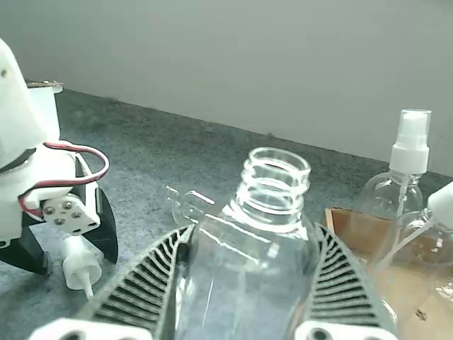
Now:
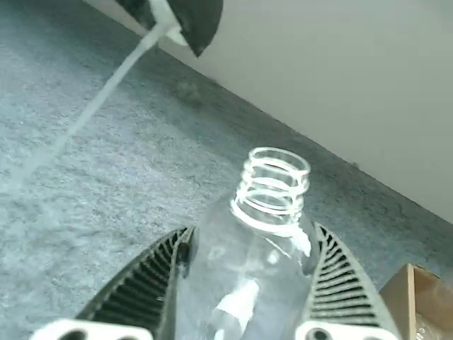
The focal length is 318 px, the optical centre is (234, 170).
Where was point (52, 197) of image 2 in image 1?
out of view
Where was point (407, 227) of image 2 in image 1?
[329, 174]
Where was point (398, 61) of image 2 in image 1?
[269, 28]
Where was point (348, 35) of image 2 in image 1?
[218, 18]
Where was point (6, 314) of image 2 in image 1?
out of view
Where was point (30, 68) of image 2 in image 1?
out of view
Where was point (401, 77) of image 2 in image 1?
[278, 42]
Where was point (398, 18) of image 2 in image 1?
out of view
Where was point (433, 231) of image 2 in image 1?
[354, 171]
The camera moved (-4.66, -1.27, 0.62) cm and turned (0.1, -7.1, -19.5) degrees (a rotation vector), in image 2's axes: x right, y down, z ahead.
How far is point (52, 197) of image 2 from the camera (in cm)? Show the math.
Match in image 1: out of view, so can't triangulate
Depth by eye ≈ 24.4 cm
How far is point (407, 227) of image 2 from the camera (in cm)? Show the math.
Match in image 1: (329, 174)
Lens distortion: small
With the camera's turn undone = (329, 174) rotated by (-0.1, 7.1, 19.5) degrees = (366, 215)
Disparity in x = 366 − 407 = -41 px
Pixels from centre = 366 − 234 = 132 px
Depth = (focal length × move right − pixels from centre × move ahead) ÷ disparity = (318 × (-4.66) − 132 × 0.62) ÷ (-41) = (-1481.88 − 81.84) ÷ (-41) = -1563.72 ÷ (-41) = 38.1 cm
